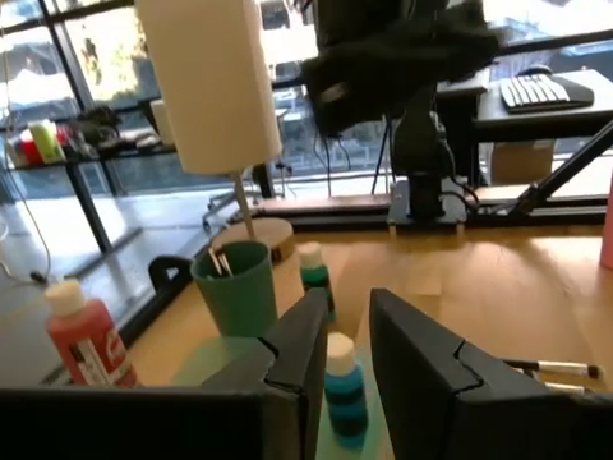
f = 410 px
If I'm looking through this camera, how far away is the green cup at 240,288?
a) 23 cm
b) 41 cm
-> b)
Say the depth of the spot at pixel 184,129.
a) 122 cm
b) 58 cm
c) 13 cm
d) 28 cm
-> b)
Estimate the distance between the camera and the spot at pixel 55,125.
a) 434 cm
b) 231 cm
c) 1530 cm
d) 814 cm
-> b)
